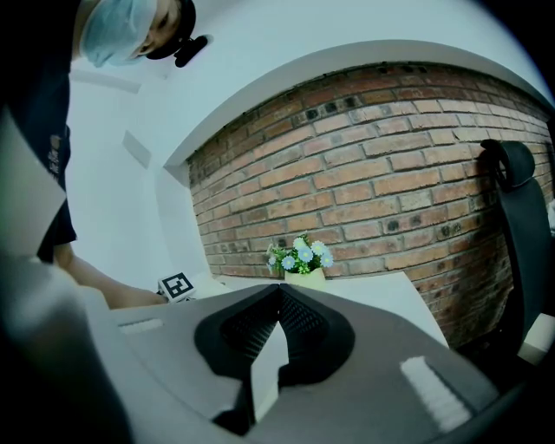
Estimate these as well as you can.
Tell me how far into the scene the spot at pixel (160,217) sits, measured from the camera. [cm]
52.2

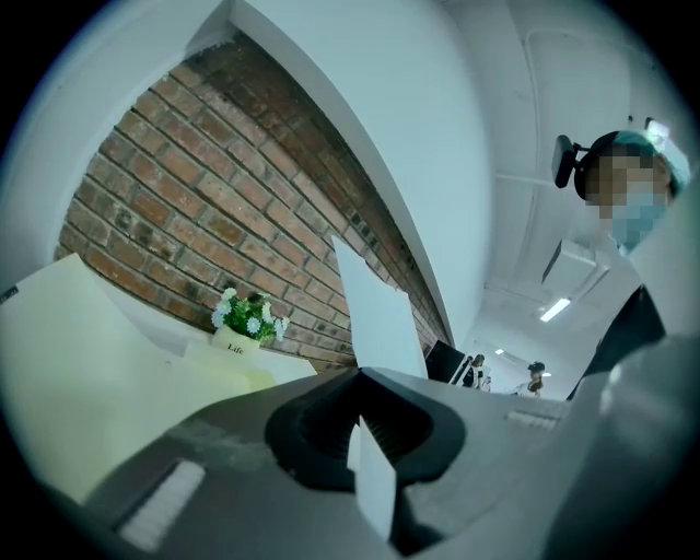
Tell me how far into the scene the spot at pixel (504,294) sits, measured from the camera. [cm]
267.0

